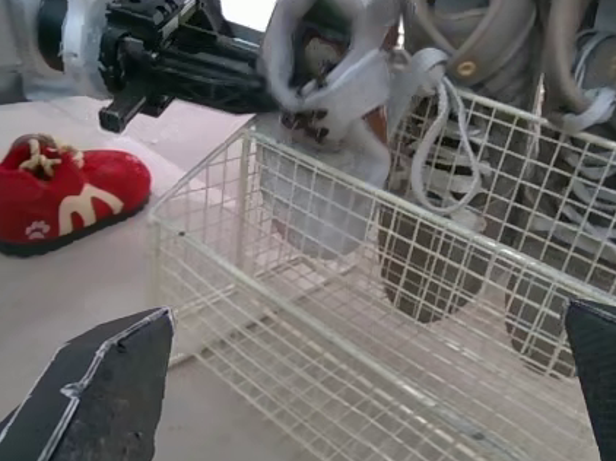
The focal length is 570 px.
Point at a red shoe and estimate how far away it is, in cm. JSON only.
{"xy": [50, 194], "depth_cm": 42.0}
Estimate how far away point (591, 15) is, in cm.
25.0
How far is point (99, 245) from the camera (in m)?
0.457
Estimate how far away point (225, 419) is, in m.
0.325
